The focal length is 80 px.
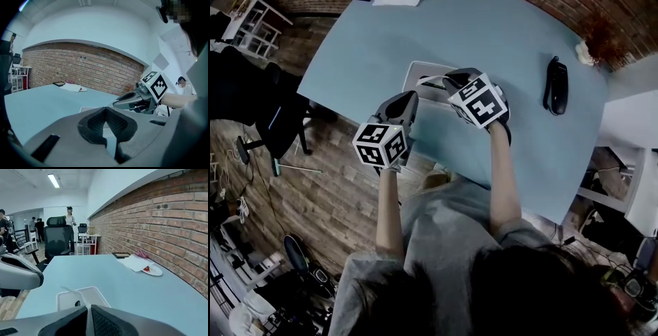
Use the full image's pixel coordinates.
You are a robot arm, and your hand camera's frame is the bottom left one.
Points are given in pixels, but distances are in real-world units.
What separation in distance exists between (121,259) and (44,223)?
15.785ft

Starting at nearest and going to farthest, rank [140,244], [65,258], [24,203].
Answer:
[65,258] < [140,244] < [24,203]

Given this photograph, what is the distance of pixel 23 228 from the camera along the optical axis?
346.2 cm

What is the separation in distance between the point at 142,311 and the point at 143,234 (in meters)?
0.738

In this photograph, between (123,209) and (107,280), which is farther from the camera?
(123,209)

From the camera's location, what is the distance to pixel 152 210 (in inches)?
26.35

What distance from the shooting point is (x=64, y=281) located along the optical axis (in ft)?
1.018

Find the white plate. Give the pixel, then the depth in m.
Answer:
[154, 270], 0.474 m

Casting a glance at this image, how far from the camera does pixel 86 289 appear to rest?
8.84 inches

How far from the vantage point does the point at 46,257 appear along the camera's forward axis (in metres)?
1.231

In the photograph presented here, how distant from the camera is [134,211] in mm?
913

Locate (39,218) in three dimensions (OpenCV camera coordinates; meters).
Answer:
(-3.485, -2.041, 3.693)

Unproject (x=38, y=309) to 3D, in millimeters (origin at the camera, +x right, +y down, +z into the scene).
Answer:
(-190, 165, 160)

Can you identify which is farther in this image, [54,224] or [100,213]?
[100,213]

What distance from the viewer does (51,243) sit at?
48.16 inches

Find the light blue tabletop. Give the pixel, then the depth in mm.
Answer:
[150,301], 250 mm

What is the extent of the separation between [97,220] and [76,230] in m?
1.808

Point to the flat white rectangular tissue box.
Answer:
[98, 296]

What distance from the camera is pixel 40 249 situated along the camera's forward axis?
3105 millimetres

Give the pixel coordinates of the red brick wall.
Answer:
[178,234]

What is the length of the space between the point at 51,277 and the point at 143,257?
0.709 meters
